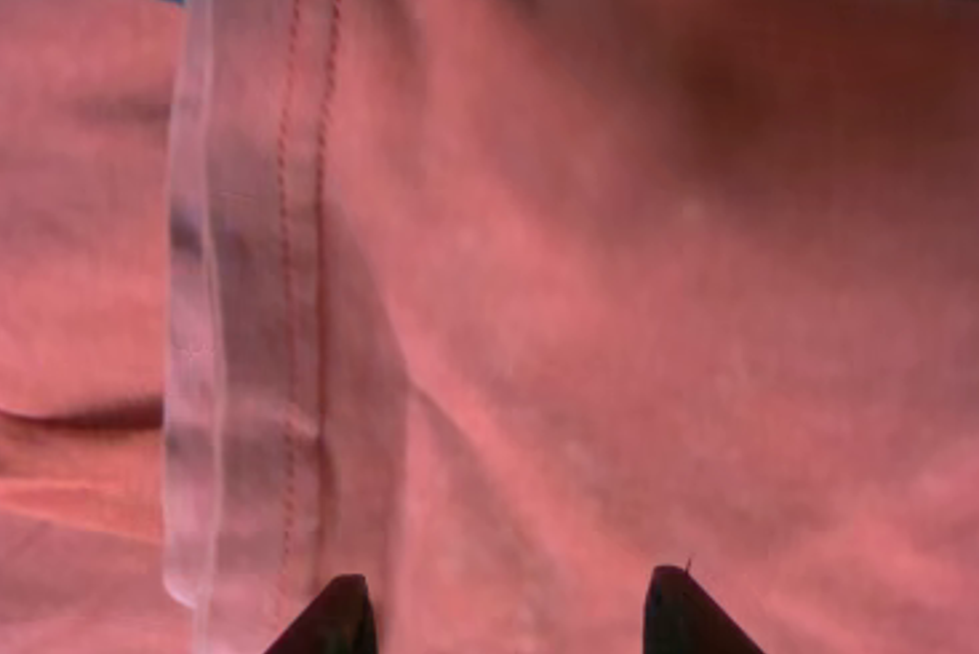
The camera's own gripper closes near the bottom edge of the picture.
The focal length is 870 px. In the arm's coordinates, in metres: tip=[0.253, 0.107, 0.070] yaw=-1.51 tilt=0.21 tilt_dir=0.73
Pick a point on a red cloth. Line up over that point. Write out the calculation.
Red cloth: at (798, 276)
Spot straight below the gripper: (557, 410)
Offset right in the image ≈ 0.042 m
Offset up in the image ≈ 0.028 m
Image right, in the arm's axes = (cos(yaw), sin(yaw)) = (cos(-1.51), sin(-1.51)) = (0.061, -0.998)
Image up, in the arm's axes = (-sin(yaw), cos(yaw)) = (0.998, 0.061)
Move = offset right × image right + offset up × image up = 0.042 × (0.061, -0.998) + 0.028 × (0.998, 0.061) = (0.031, -0.040) m
New position = tip + move = (0.253, 0.107) + (0.031, -0.040) = (0.284, 0.067) m
Length of the move = √(0.031² + (-0.040)²) = 0.051 m
Lined up to begin with (within 0.02 m)? 0.051 ≥ 0.02, so no
